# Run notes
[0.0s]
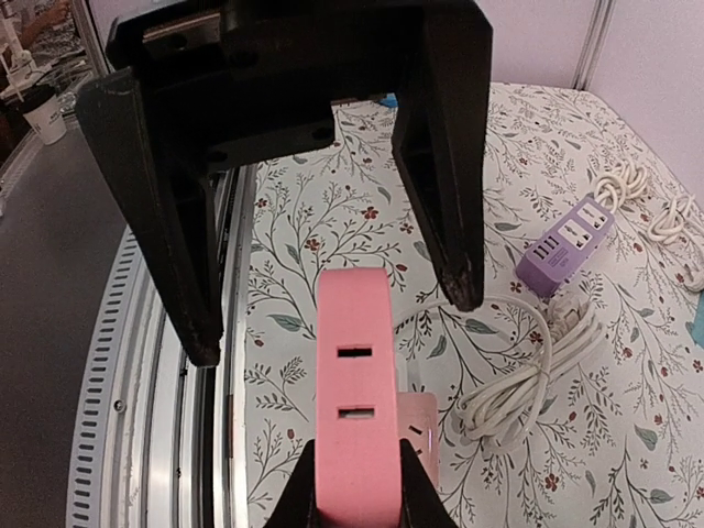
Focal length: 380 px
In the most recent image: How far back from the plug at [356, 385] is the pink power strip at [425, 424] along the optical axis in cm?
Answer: 12.0 cm
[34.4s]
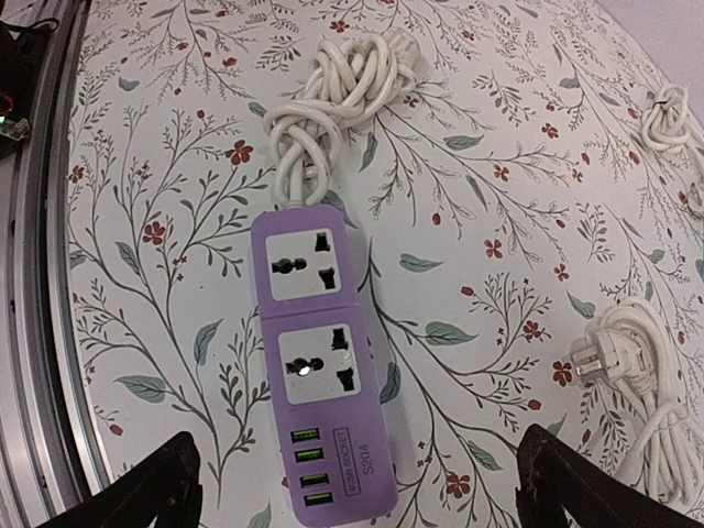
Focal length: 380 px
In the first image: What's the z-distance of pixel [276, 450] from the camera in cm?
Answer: 26.4 cm
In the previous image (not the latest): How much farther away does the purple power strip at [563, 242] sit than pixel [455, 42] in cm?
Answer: 27.3 cm
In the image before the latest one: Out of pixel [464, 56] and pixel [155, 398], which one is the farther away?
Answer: Pixel [155, 398]
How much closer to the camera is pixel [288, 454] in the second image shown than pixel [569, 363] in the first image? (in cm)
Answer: 12.1 cm
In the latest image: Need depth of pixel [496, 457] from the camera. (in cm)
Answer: 18.6 cm
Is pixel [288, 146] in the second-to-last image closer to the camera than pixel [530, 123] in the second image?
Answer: Yes
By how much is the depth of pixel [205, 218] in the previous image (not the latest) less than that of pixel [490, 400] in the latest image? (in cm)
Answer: 8.3 cm
